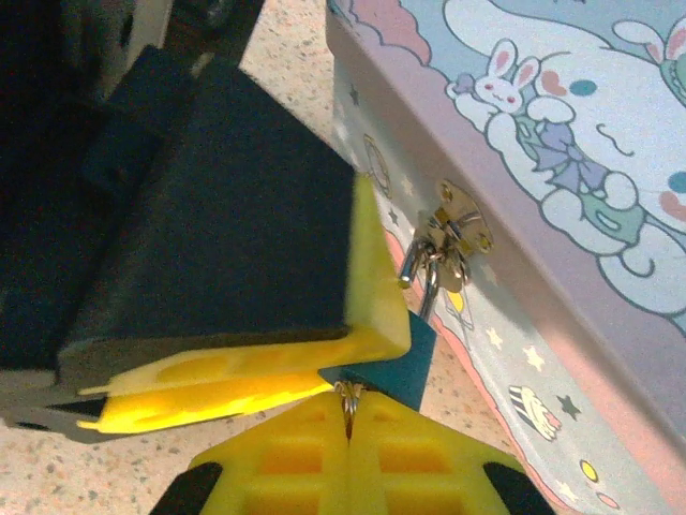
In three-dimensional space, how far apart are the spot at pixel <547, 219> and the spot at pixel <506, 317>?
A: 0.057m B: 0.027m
B
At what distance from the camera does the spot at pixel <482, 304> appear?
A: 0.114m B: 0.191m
A
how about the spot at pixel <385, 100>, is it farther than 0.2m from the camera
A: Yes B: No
B
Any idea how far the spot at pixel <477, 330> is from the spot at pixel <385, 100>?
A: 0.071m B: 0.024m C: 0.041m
A
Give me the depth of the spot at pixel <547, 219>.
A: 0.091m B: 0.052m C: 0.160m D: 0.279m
A
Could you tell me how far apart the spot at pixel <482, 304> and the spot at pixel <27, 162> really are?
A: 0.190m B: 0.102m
B
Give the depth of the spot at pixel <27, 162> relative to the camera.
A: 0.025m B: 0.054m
B
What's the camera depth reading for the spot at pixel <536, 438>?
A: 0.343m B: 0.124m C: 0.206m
B
